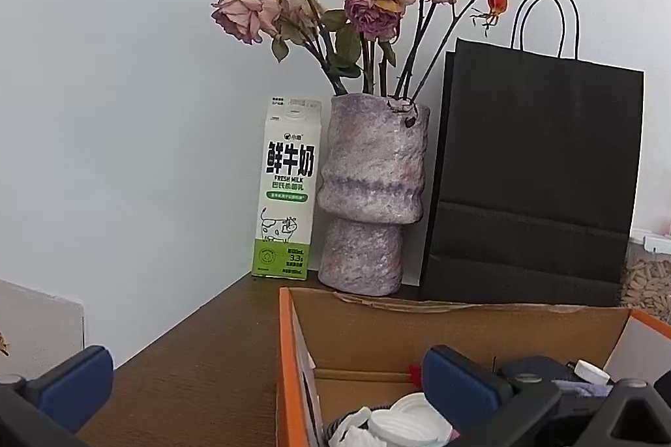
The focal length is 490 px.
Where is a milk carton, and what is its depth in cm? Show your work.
Position in the image: (292, 124)
Opposite edges: (279, 276), (296, 99)
Size in pixels = √((296 - 279)² + (276 - 99)²) = 178 px
Physical size ≈ 23.1 cm
Distance from the camera = focal length · physical size / size in pixels = 490 · 23.1 / 178 = 63.6 cm
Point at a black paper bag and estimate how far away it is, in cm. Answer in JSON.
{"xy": [538, 135], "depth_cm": 50.6}
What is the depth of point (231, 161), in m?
0.733
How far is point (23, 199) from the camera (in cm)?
87.0
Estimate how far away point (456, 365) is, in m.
0.118
